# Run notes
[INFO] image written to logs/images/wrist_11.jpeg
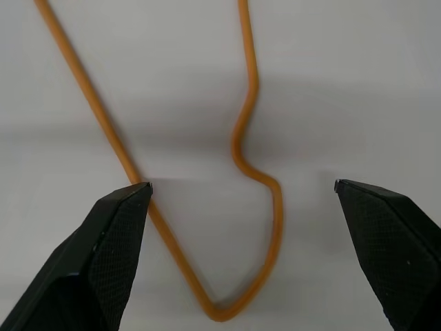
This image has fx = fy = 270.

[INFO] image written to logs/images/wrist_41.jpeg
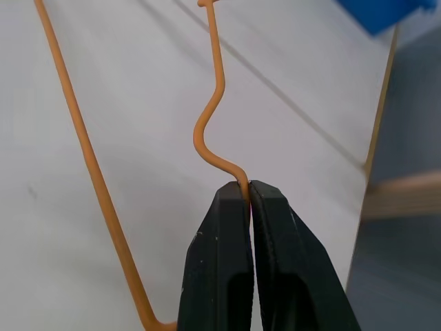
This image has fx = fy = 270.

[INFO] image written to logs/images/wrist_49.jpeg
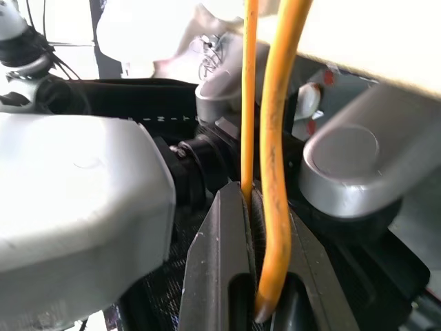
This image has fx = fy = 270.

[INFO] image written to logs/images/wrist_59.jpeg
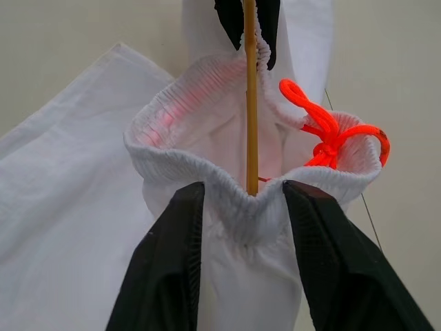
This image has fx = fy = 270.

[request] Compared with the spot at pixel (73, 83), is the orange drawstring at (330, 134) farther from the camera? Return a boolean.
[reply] False
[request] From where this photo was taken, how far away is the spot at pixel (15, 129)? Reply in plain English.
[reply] The scene depth at the spot at pixel (15, 129) is 18.3 centimetres.
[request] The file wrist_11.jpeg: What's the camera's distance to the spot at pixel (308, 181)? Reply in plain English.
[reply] Along the camera's viewing axis, the spot at pixel (308, 181) is 11.0 centimetres out.
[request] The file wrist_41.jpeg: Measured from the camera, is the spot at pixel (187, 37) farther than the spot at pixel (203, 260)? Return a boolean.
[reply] True
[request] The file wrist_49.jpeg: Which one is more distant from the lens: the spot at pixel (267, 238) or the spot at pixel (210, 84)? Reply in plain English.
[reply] For the spot at pixel (267, 238) versus the spot at pixel (210, 84), the deeper object is the spot at pixel (210, 84).
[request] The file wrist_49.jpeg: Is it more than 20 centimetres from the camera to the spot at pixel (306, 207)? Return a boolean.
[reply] True
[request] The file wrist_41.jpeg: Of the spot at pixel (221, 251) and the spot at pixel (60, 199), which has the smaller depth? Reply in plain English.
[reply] For the spot at pixel (221, 251) versus the spot at pixel (60, 199), closer to the camera is the spot at pixel (221, 251).
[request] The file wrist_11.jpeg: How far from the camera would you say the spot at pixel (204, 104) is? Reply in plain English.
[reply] The spot at pixel (204, 104) lies at roughly 10.6 centimetres from the camera.
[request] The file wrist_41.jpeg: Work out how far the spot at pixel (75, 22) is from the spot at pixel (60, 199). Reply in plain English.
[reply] The real-world distance between the spot at pixel (75, 22) and the spot at pixel (60, 199) is approximately 12.3 centimetres.
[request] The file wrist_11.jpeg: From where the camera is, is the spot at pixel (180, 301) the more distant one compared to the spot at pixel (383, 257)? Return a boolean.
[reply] True
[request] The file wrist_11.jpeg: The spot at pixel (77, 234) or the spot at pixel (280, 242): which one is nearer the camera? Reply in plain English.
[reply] Between the spot at pixel (280, 242) and the spot at pixel (77, 234), the nearer to the camera turns out to be the spot at pixel (77, 234).
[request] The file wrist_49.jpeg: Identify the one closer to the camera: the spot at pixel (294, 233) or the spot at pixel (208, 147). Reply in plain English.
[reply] Out of the spot at pixel (294, 233) and the spot at pixel (208, 147), closest to the camera is the spot at pixel (294, 233).
